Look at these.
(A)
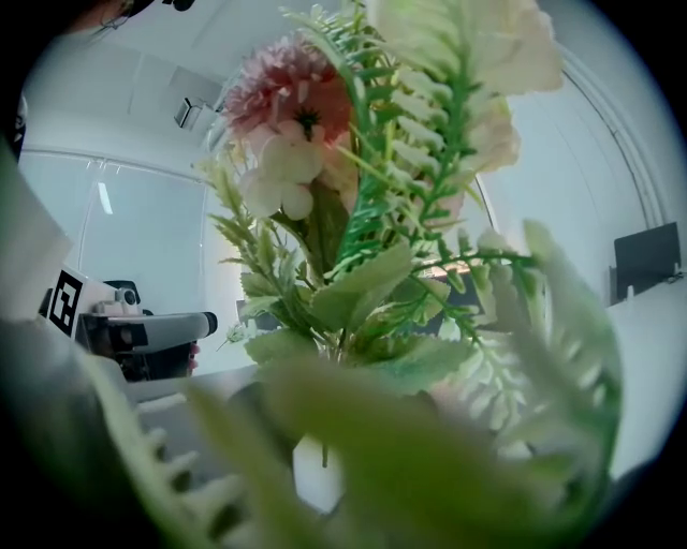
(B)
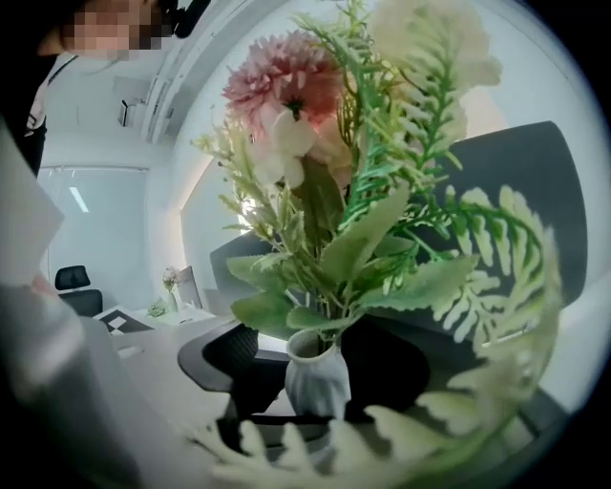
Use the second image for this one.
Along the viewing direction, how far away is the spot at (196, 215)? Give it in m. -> around 1.00m
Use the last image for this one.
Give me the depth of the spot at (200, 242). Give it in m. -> around 0.97m
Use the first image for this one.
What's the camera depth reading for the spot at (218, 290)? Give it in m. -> around 1.39m
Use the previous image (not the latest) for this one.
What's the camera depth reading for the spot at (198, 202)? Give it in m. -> around 1.30m
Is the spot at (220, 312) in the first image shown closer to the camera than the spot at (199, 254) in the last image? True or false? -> false
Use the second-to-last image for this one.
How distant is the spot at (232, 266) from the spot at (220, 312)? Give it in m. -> around 0.49m
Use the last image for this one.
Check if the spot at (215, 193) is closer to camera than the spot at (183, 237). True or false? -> true
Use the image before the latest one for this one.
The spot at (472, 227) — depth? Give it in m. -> around 0.65m
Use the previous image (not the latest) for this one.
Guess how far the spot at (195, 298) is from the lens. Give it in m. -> around 1.22m
